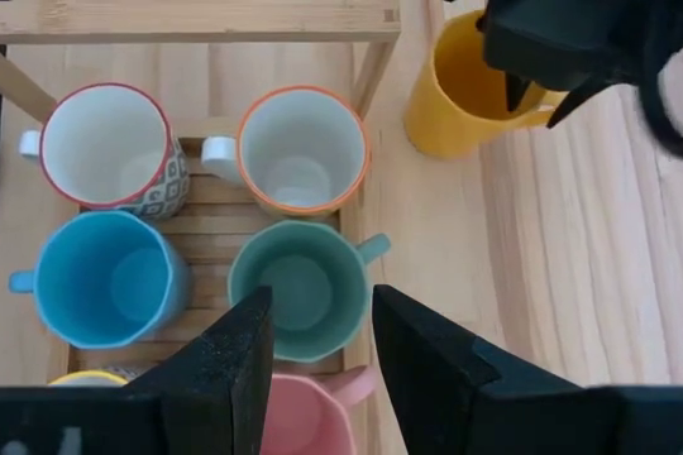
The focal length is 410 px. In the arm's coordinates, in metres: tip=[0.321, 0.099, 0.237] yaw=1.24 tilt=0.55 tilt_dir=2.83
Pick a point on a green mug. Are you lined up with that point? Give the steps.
Green mug: pixel (295, 285)
Spot straight below the gripper: (305, 308)
Offset right in the picture ≈ -0.009 m
Offset up in the picture ≈ 0.019 m
Picture right, in the arm's axes = (cos(yaw), sin(yaw)) = (cos(1.24), sin(1.24)) = (0.325, 0.946)
Picture up, in the arm's axes = (-sin(yaw), cos(yaw)) = (-0.946, 0.325)
Move = offset right * picture right + offset up * picture up = -0.009 * (0.325, 0.946) + 0.019 * (-0.946, 0.325) = (-0.021, -0.002) m
New position = tip + move = (0.321, 0.099) + (-0.021, -0.002) = (0.300, 0.097) m
Length of the move = sqrt((-0.021)^2 + (-0.002)^2) = 0.021 m
Lined up (within 0.02 m)? 0.021 >= 0.02, so no
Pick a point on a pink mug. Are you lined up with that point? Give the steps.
Pink mug: pixel (311, 411)
Spot straight below the gripper: (305, 308)
Offset right in the picture ≈ 0.005 m
Offset up in the picture ≈ -0.082 m
Picture right, in the arm's axes = (cos(yaw), sin(yaw)) = (cos(1.24), sin(1.24)) = (0.325, 0.946)
Picture up, in the arm's axes = (-sin(yaw), cos(yaw)) = (-0.946, 0.325)
Move = offset right * picture right + offset up * picture up = 0.005 * (0.325, 0.946) + (-0.082) * (-0.946, 0.325) = (0.079, -0.022) m
New position = tip + move = (0.321, 0.099) + (0.079, -0.022) = (0.400, 0.077) m
Length of the move = sqrt(0.079^2 + (-0.022)^2) = 0.082 m
Lined up (within 0.02 m)? 0.082 >= 0.02, so no
